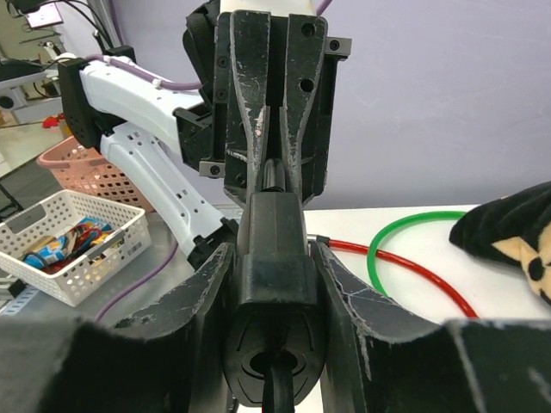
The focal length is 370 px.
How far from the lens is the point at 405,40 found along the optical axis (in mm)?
601

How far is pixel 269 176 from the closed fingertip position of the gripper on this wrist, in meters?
0.029

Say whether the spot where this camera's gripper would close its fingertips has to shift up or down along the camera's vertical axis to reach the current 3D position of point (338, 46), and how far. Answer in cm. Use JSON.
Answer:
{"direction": "up", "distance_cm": 11.0}

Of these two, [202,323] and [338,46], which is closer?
[202,323]

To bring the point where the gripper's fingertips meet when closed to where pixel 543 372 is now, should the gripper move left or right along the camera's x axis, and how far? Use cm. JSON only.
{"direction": "right", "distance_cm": 2.3}

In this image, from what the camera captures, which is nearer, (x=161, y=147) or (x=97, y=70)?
(x=97, y=70)

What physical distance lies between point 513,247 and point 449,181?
0.757 ft

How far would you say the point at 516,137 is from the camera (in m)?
0.642

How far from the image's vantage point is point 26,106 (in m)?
0.648

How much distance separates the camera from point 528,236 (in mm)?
487

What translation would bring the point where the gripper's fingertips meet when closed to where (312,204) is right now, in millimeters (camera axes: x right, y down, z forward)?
(81, -22, 666)

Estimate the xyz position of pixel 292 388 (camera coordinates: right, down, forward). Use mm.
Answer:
(4, 46, 94)

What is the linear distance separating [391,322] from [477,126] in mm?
688

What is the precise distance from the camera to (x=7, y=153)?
418.6cm

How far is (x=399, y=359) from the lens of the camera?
1.88 inches

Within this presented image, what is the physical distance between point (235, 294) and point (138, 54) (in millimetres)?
736

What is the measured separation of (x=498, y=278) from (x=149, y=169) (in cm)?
51.4

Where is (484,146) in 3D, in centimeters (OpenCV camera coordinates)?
(37.7, -10.8, 66.5)

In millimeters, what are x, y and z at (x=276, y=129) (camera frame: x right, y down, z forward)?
(1, -36, 175)

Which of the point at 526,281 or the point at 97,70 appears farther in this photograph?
the point at 526,281

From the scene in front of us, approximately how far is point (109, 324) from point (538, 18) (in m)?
0.814

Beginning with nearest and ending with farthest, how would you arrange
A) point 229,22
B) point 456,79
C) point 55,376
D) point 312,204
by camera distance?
1. point 55,376
2. point 229,22
3. point 456,79
4. point 312,204

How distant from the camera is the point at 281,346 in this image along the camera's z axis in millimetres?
95

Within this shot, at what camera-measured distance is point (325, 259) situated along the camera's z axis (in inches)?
4.73

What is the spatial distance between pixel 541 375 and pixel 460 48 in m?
0.677

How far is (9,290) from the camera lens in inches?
27.97

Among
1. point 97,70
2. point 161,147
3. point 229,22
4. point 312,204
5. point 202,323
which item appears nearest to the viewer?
point 202,323
